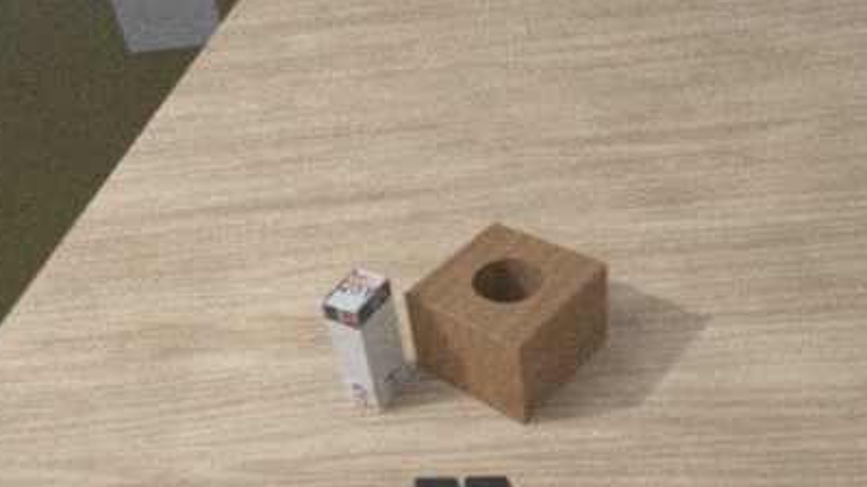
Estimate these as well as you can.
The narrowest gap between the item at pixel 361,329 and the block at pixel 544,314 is 0.007 metres.
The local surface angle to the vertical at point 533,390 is 0 deg.
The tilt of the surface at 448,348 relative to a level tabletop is 90 deg.
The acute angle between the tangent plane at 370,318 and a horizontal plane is 90 deg.
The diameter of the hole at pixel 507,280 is 0.033 metres.
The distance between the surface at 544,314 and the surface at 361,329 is 0.079 metres.
